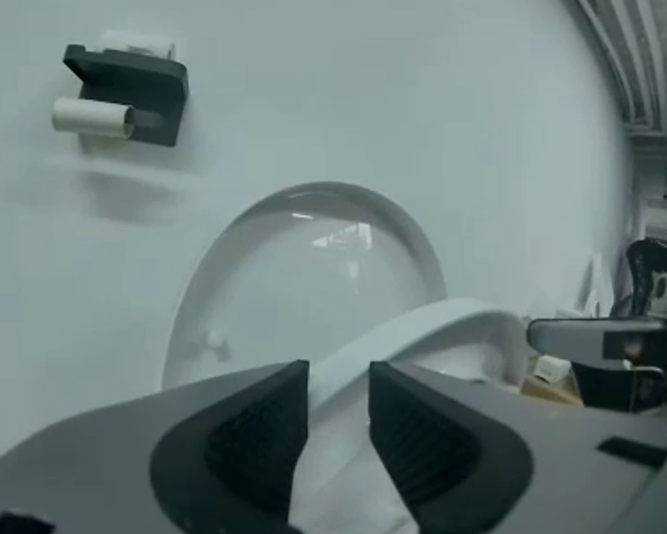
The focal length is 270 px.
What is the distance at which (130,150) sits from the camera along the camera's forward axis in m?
0.322

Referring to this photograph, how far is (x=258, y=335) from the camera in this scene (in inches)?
10.28

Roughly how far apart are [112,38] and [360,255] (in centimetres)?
44.5

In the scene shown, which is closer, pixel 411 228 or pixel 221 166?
pixel 411 228

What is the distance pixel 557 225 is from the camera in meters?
1.028

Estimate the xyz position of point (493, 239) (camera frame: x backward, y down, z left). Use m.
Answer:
(-0.764, -0.078, -0.501)

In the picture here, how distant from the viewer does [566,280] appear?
1242mm

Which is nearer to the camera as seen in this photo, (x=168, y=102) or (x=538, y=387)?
(x=168, y=102)

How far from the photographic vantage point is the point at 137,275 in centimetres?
37.1

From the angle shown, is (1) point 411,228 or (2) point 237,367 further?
(1) point 411,228

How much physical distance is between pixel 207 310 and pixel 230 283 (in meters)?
0.033

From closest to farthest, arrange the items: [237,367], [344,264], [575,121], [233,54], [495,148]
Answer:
[237,367] → [344,264] → [233,54] → [495,148] → [575,121]

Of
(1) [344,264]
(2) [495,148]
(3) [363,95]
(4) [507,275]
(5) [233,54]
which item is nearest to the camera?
(1) [344,264]

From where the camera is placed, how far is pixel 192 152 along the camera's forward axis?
365 mm

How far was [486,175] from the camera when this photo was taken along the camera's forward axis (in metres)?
0.688

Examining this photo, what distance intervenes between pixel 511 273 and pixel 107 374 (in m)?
1.151

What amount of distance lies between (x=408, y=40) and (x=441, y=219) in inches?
17.45

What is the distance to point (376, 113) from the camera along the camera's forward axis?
1.599 ft

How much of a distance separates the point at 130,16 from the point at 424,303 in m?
0.639

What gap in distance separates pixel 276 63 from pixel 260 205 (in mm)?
331

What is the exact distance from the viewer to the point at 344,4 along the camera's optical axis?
39.5cm

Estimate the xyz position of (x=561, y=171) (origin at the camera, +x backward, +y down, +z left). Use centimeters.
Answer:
(-96.6, -41.2, -105.3)

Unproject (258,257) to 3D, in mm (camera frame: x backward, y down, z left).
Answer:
(-259, -9, 73)
